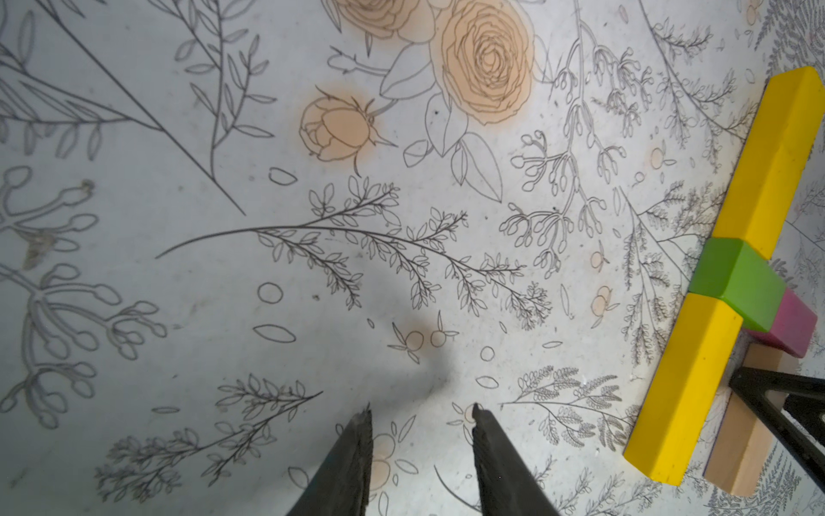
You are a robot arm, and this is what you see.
[request] The gripper needs to line up with the tan block at [743, 445]; what side-to-side move does that take, in millimetres? Positive means left.
[reply] -204
[request] How far forward until the jaws are level with the yellow block at [706, 330], in millimetres?
[reply] 51
[request] Is 240 mm more than the distance from the fingertips to the green block at [734, 276]?
[reply] Yes
[request] What's the z-distance of the tan block at [743, 445] from the camera, in millimetres?
[reply] 179
[request] Which way, and how far, should the hand shift sideways to be centered on the yellow block at [706, 330], in millimetres? Use signs: + is left.
[reply] -145
